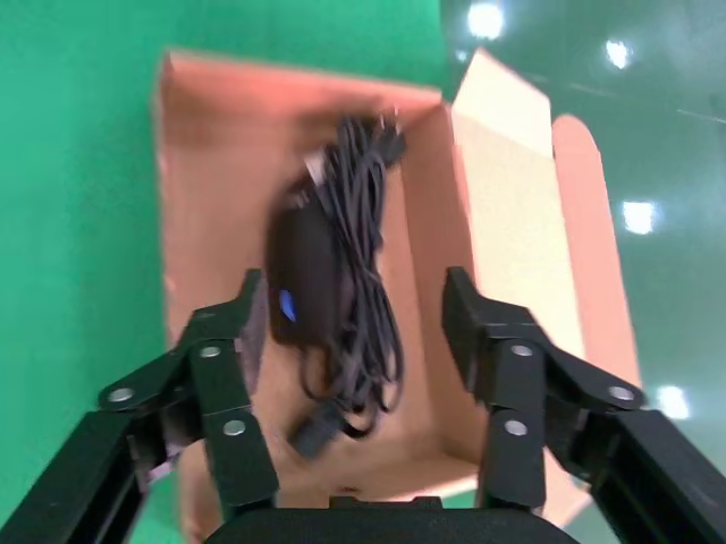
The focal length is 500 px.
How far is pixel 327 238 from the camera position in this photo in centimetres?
27.1

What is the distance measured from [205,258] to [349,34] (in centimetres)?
18.6

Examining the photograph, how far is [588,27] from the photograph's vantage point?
0.485 meters

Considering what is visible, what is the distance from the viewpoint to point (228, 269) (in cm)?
26.9

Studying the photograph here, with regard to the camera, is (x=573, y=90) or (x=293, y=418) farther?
(x=573, y=90)

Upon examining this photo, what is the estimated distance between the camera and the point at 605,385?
10.8 centimetres

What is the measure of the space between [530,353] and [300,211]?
180mm

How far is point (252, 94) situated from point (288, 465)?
0.204m

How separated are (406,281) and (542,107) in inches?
8.54

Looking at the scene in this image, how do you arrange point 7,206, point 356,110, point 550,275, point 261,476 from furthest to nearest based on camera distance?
point 550,275 > point 356,110 > point 7,206 > point 261,476

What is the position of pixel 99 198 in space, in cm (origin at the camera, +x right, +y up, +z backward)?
(-13.3, 3.7, -24.0)

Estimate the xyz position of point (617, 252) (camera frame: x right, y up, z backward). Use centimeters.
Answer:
(22.1, 1.7, -44.6)

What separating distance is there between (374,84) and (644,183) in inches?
12.85

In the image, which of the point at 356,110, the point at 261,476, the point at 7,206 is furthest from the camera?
the point at 356,110

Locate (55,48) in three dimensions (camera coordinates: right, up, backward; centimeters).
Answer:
(-15.8, 11.5, -24.1)

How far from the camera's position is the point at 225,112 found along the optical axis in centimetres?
27.9

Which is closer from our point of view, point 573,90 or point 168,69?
point 168,69

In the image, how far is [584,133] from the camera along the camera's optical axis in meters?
0.453

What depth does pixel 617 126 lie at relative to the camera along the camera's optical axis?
48.0 cm

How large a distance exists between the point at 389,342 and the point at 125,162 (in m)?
0.174

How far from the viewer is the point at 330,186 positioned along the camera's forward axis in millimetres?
276

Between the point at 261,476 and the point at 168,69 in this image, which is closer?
the point at 261,476

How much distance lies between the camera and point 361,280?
0.275 m
